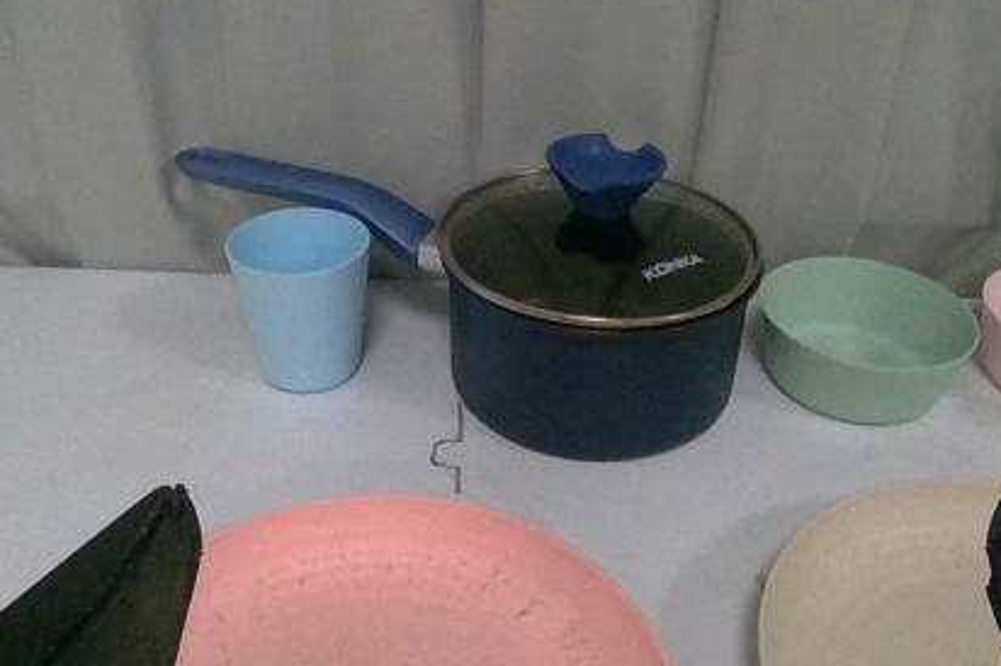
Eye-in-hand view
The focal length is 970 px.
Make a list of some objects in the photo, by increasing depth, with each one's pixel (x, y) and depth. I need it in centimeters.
- light blue cup: [300, 273]; 55.8 cm
- dark blue saucepan: [268, 176]; 56.3 cm
- green bowl: [846, 339]; 59.9 cm

